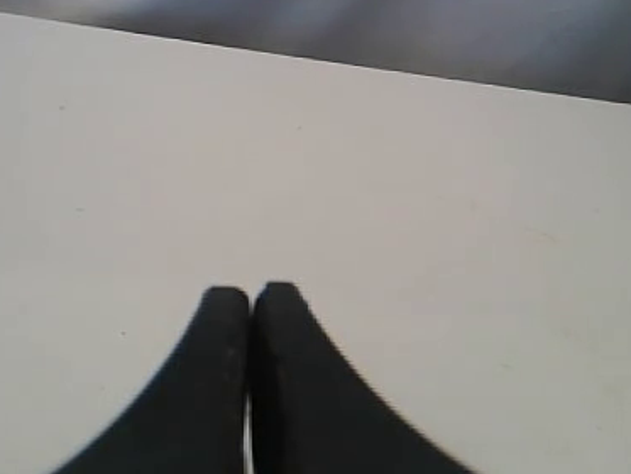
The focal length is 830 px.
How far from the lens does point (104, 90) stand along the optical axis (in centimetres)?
58.1

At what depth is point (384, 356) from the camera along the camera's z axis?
415 millimetres

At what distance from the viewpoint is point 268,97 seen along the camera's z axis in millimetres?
622

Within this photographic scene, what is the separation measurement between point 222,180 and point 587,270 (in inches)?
8.80

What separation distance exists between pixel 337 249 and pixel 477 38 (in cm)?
50.8

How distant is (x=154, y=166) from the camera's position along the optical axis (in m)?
0.514

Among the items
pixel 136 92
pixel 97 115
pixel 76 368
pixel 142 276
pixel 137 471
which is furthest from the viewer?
pixel 136 92

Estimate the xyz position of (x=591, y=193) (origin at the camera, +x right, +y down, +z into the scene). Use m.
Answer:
(0.188, -0.031, 0.592)

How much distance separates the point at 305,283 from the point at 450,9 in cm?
52.9

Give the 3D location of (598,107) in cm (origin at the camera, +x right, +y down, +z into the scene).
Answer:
(23.6, -11.0, 71.8)

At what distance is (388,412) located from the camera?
3.31 inches

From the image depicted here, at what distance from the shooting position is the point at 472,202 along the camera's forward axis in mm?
551

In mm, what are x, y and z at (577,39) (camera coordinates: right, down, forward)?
(285, -216, 925)

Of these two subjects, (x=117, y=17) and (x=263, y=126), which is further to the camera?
(x=117, y=17)

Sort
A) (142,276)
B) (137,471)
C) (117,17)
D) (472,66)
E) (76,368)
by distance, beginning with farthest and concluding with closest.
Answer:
(472,66)
(117,17)
(142,276)
(76,368)
(137,471)

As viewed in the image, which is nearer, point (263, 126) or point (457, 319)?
point (457, 319)

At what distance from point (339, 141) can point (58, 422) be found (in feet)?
1.005

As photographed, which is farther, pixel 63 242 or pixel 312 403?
pixel 63 242

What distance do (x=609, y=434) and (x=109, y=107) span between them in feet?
1.197

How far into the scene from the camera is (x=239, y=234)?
472 mm

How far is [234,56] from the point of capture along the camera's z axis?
672 mm

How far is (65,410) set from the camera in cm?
34.9

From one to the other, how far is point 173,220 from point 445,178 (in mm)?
199
